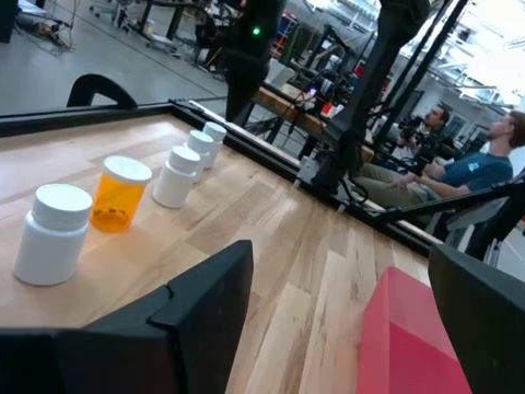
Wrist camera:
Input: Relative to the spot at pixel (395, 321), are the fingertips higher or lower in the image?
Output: higher
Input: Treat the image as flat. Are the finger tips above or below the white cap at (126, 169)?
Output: below
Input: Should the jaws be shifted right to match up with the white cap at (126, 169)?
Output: no
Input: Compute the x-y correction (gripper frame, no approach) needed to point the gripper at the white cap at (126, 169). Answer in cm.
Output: 19.4 left and 3.4 down
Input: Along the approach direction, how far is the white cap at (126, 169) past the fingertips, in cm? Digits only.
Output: 23.5
